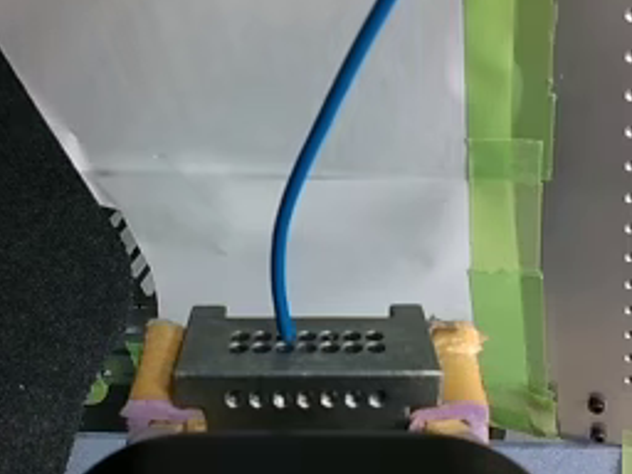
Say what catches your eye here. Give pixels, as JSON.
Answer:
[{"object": "black connector", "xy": [302, 359]}, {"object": "blue cable", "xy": [307, 161]}]

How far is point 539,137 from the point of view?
0.388 metres

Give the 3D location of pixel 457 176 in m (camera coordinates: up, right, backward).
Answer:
(0.034, 0.080, -0.419)

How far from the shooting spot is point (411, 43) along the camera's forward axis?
0.380 m

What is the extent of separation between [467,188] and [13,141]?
1.013ft

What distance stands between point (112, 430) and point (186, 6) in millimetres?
380

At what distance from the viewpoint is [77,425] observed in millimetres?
500

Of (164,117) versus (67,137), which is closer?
(164,117)

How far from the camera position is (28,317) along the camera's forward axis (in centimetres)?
49.7

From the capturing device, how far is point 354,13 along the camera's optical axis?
1.254 ft

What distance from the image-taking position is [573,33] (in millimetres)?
350

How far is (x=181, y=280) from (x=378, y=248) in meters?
0.184

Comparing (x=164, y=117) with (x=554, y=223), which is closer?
(x=554, y=223)

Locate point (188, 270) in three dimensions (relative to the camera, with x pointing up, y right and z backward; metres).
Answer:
(-0.026, -0.098, -0.570)

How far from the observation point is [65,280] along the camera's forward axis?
536 mm

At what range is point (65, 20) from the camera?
454 millimetres

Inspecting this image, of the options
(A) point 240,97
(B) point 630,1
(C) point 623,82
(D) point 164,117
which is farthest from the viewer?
(D) point 164,117

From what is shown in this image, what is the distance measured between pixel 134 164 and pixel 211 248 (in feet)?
0.267
